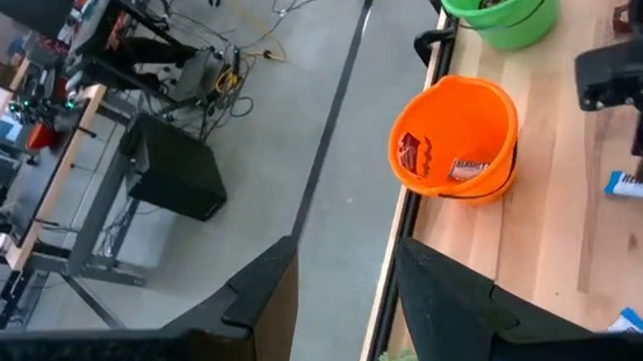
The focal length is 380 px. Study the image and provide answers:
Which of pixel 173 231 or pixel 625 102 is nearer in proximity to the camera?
pixel 625 102

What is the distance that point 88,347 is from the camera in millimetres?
34

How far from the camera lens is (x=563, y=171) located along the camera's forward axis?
1.668 ft

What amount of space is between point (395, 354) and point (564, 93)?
0.454 m

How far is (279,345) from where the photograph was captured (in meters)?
0.075

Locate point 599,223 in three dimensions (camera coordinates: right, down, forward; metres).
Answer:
(0.340, 0.053, 0.461)

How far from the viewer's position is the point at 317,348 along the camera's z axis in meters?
1.626

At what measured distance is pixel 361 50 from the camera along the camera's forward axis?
2.194m

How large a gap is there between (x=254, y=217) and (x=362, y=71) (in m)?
1.055

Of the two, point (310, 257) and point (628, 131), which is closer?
point (628, 131)

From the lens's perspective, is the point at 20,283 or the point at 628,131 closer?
the point at 628,131

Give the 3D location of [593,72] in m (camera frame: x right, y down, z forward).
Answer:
(0.222, -0.088, 0.310)

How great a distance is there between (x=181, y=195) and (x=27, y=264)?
1.101 meters

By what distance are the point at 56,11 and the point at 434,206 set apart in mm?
3075

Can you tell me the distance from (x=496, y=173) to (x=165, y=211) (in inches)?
115.14

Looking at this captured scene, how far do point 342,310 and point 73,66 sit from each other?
2.616 metres

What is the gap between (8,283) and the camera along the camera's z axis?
4.222m

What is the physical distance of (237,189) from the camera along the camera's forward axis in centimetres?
247.4

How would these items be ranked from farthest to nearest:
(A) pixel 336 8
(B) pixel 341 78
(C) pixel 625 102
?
(A) pixel 336 8 → (B) pixel 341 78 → (C) pixel 625 102

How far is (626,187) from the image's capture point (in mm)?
447

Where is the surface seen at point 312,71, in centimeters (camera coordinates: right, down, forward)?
(-5.8, -69.8, 242.2)

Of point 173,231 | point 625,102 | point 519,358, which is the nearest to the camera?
point 519,358

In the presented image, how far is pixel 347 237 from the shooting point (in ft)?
5.742
